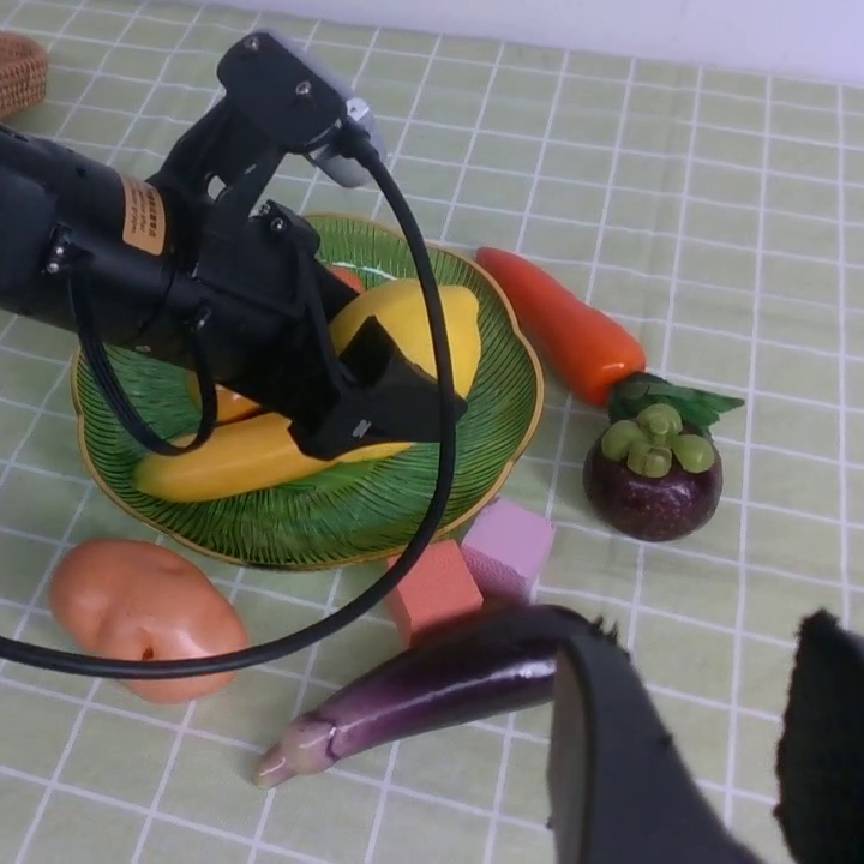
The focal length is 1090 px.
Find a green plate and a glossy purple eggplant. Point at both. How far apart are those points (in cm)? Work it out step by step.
Green plate: pixel (334, 520), depth ≈ 56.7 cm
Glossy purple eggplant: pixel (467, 676), depth ≈ 47.3 cm
Gap across the image ≈ 8.2 cm
Depth gap = 56.7 − 47.3 = 9.4 cm
Total distance = √(gap across the image² + depth gap²) = √(8.2² + 9.4²) = 12.5 cm
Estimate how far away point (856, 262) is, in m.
0.672
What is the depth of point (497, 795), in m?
0.480
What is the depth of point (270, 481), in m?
0.564
